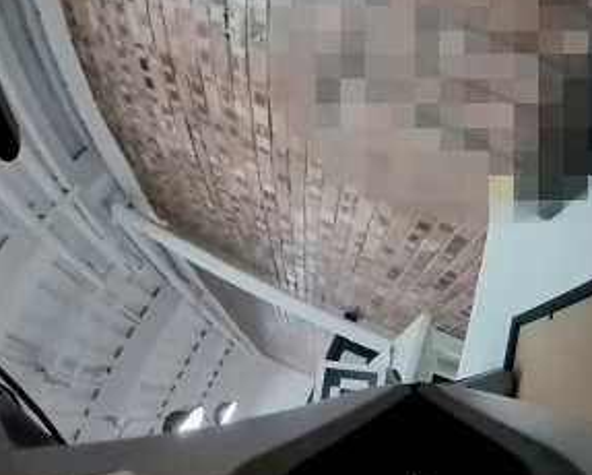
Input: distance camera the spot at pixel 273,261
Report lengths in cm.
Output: Approximately 177.4 centimeters.
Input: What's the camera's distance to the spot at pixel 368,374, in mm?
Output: Approximately 258 millimeters.
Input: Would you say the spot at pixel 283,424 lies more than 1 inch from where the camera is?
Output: Yes.
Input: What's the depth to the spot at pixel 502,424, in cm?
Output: Approximately 6.2 centimeters.
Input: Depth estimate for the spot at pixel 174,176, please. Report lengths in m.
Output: Approximately 1.559 meters.
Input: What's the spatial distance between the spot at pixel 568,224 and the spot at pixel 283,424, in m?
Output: Approximately 0.349 meters.
